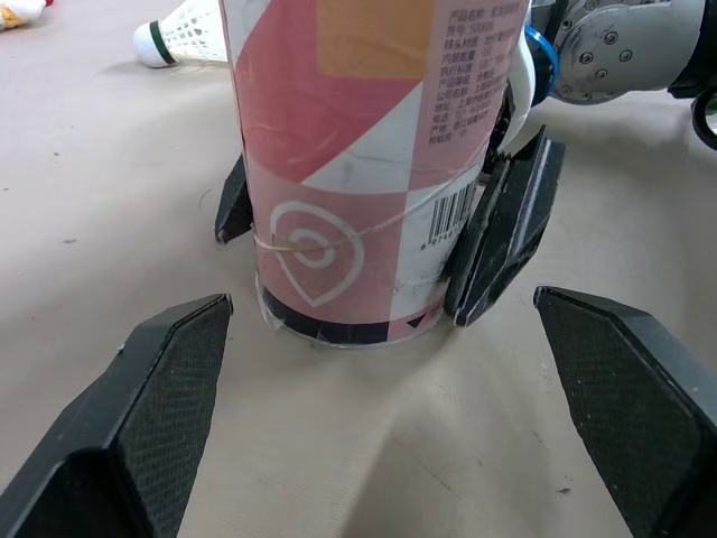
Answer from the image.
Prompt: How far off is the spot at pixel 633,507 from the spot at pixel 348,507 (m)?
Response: 0.053

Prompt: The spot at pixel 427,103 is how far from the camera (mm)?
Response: 77

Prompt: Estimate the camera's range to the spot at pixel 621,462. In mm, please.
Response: 72

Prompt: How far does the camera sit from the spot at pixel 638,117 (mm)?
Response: 247

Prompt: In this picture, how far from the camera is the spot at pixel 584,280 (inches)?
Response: 5.7

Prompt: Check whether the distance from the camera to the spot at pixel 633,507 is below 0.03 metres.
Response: No.

